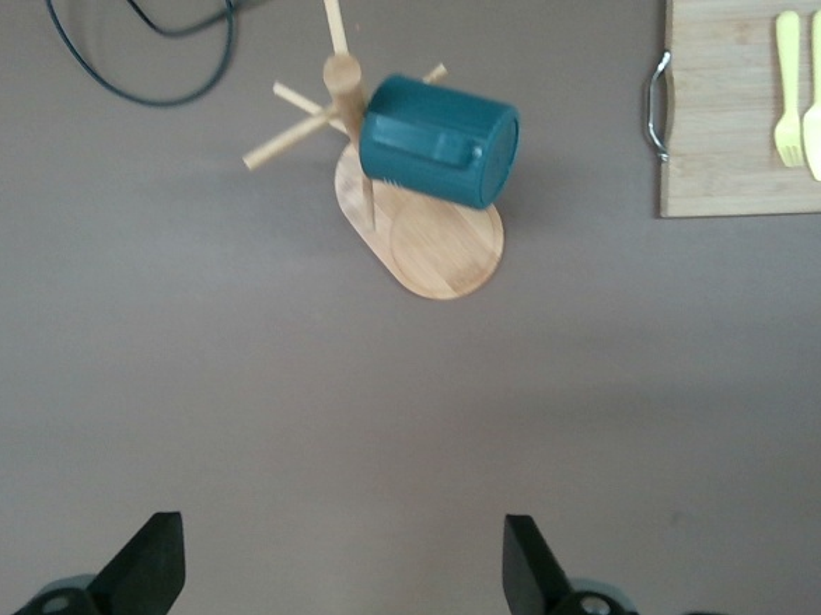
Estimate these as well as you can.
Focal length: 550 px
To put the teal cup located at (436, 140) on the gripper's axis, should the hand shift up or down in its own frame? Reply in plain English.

In the tool frame, the vertical direction toward the teal cup located at (436, 140) is up.

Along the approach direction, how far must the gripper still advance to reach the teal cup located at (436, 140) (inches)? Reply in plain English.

Ignoring sideways offset, the teal cup located at (436, 140) is ahead of the fingertips along the gripper's pointing direction by 9 in.

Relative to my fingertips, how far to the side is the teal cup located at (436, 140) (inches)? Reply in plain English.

The left/right gap between the gripper fingers and the teal cup located at (436, 140) measures 2 in to the right.

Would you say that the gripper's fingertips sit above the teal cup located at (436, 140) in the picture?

No.

